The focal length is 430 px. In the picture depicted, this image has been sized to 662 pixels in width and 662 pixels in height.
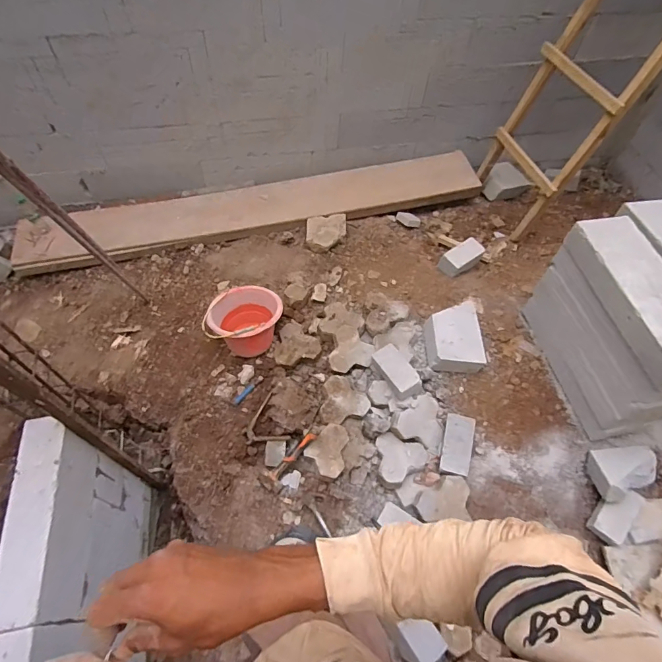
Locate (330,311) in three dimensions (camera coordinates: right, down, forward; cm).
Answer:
(-0.4, -8.4, 184.1)

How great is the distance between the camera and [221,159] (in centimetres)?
220.5

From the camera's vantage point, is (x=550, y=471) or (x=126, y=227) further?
(x=126, y=227)

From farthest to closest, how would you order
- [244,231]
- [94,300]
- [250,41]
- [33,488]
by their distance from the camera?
[244,231] → [94,300] → [250,41] → [33,488]

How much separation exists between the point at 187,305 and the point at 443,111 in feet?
5.43

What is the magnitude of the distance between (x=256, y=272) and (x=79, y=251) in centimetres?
90.1

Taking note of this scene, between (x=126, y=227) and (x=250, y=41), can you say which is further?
(x=126, y=227)

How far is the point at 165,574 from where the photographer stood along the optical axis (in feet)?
1.09

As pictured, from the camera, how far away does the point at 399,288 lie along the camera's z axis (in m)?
1.93

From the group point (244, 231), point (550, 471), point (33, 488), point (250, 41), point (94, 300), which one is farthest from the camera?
point (244, 231)

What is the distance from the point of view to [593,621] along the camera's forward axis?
0.772 ft

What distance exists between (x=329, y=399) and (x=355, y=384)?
0.442ft

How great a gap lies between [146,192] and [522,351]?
2.00 m

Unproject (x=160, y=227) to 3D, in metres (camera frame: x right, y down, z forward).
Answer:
(-0.876, -0.530, 2.187)

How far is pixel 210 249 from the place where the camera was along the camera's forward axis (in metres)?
2.16

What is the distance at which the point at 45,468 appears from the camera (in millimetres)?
1005

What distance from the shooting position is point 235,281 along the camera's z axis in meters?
1.99

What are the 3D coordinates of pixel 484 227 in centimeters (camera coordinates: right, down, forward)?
(80.2, -53.8, 221.6)

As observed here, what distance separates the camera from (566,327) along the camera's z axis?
1.57 metres

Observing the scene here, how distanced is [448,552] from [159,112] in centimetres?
218.5

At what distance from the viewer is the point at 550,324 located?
164.9 centimetres

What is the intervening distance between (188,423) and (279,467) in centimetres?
42.8

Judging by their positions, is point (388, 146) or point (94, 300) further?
point (388, 146)
